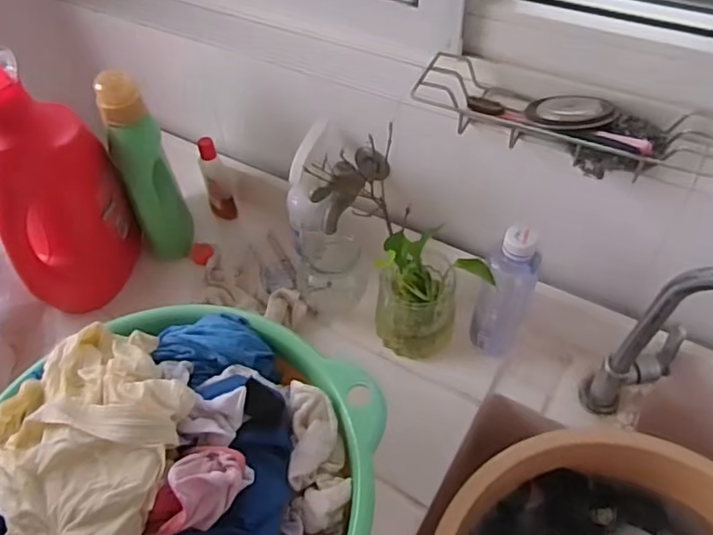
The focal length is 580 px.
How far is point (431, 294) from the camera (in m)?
0.641
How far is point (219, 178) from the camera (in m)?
0.836
